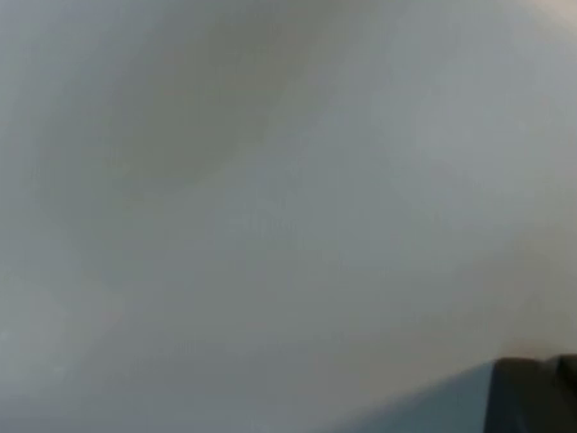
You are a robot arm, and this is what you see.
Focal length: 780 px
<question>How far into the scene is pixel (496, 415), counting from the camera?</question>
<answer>11.1 cm</answer>
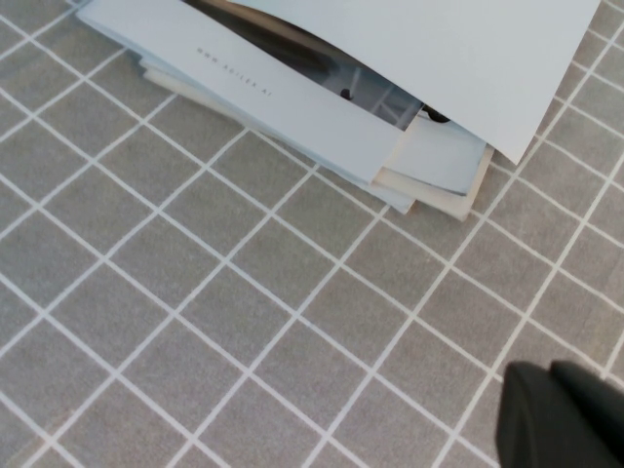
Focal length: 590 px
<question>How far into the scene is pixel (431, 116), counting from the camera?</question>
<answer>36.6 cm</answer>
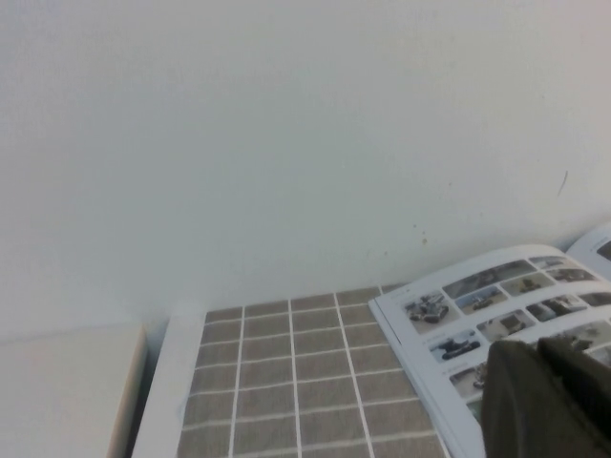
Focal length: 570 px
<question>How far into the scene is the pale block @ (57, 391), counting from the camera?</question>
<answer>55.7 cm</answer>
